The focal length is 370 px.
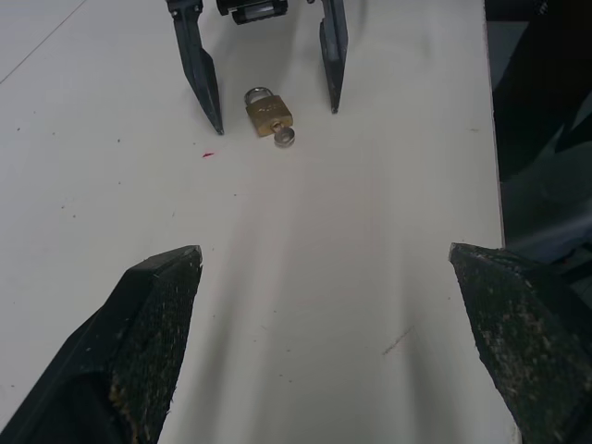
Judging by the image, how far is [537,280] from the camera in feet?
0.226

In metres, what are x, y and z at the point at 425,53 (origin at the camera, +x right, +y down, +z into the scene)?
(0.088, -0.116, 0.245)

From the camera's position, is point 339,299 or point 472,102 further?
point 472,102

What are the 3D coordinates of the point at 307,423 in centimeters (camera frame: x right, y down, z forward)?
(0.4, 7.9, 14.1)

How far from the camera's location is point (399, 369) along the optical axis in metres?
0.146

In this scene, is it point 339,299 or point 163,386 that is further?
point 339,299

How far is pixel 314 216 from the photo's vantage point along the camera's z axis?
7.50 inches

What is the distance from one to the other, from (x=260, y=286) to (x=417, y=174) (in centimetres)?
10.2

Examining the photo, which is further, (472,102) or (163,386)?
(472,102)

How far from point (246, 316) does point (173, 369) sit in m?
0.088

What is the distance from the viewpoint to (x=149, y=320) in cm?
6.9

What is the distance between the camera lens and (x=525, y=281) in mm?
69

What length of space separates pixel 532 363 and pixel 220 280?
0.140 m

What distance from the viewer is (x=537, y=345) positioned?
0.066 meters

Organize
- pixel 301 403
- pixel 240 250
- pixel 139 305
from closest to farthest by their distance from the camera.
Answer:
pixel 139 305
pixel 301 403
pixel 240 250

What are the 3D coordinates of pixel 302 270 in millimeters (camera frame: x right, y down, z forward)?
(3, 23, 176)

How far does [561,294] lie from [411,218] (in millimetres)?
117

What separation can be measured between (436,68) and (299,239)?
151 millimetres

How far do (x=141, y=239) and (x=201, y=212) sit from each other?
0.037 meters

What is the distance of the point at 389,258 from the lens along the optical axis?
172 mm

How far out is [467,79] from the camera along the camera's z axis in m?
0.227

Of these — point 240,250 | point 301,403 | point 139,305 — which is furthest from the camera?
point 240,250

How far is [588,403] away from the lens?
0.183ft
